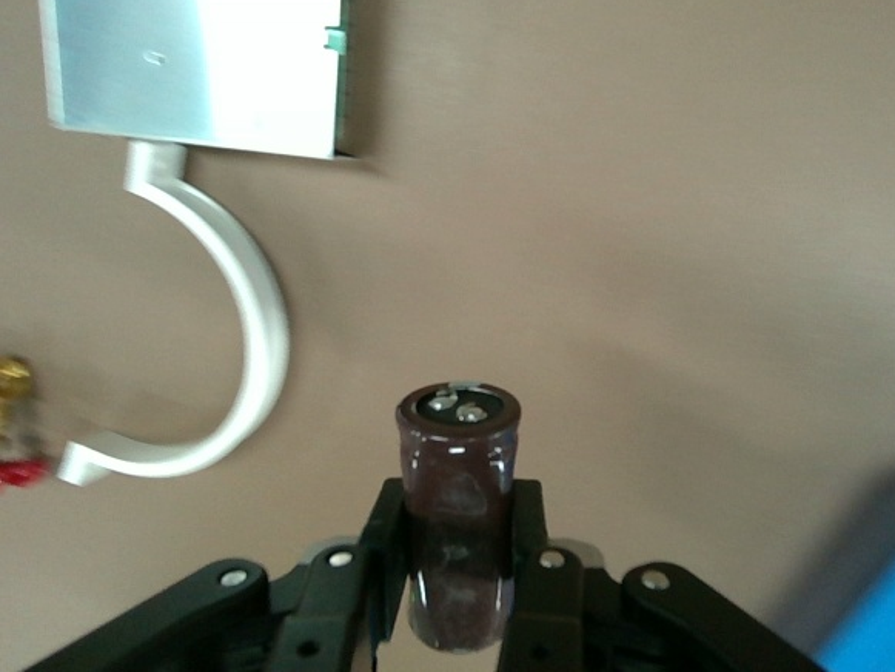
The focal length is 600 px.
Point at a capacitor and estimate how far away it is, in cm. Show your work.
Pixel: (456, 426)
Opposite edges: (410, 517), (510, 517)
Span in the image = 510 - 410 = 100 px
Actual span: about 2.3 cm
Distance = focal length * actual span / span in the image = 600 * 2.3 / 100 = 13.8 cm
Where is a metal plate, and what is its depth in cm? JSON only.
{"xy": [187, 36], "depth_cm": 24.8}
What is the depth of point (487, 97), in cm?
27.5
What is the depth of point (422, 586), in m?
0.14
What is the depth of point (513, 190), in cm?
28.4
